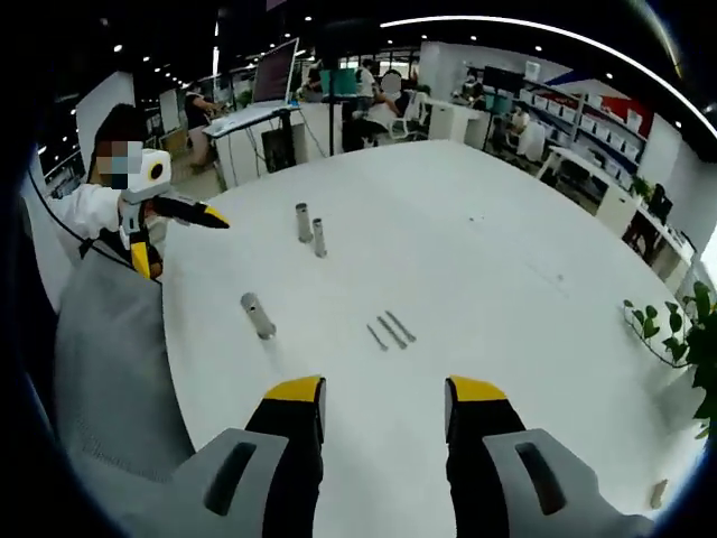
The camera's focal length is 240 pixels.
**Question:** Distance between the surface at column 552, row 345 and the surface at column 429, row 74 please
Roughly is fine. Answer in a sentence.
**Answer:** The distance of the surface at column 552, row 345 from the surface at column 429, row 74 is about 589 centimetres.

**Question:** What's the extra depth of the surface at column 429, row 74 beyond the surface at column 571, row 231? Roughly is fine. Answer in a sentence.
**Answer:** From the camera, the surface at column 429, row 74 is more distant than the surface at column 571, row 231 by 333 centimetres.

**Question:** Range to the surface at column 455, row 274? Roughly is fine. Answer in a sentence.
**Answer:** Seen from the camera, the surface at column 455, row 274 lies at a depth of 35 centimetres.

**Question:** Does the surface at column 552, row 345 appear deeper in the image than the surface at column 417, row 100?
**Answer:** No.

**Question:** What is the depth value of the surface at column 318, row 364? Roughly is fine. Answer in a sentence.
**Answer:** The surface at column 318, row 364 has a depth from the camera of 24 centimetres.

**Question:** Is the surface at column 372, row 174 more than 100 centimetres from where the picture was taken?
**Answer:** No.

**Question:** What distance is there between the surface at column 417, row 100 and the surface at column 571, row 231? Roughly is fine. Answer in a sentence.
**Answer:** The real-world distance between the surface at column 417, row 100 and the surface at column 571, row 231 is approximately 321 centimetres.

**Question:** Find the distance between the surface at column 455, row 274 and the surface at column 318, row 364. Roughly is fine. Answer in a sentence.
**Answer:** From the surface at column 455, row 274 to the surface at column 318, row 364 it is 23 centimetres.

